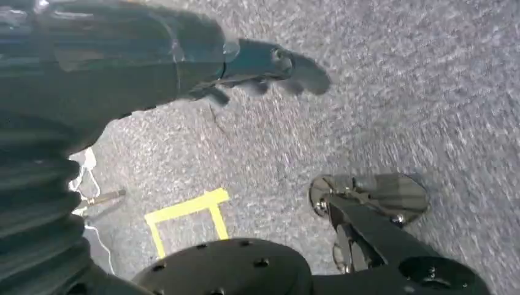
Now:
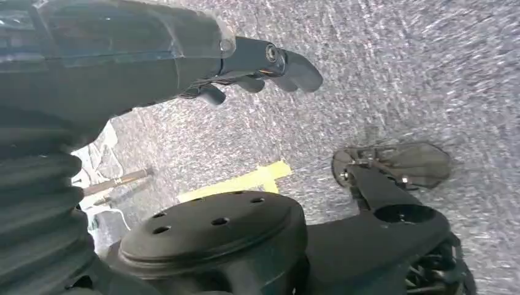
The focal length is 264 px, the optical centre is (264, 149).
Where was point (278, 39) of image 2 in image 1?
hidden
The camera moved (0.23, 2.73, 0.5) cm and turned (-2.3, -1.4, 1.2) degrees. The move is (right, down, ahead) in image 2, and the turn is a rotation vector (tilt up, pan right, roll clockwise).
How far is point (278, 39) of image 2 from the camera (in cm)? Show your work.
In image 1: hidden, so can't triangulate
Depth by eye: about 44.8 cm
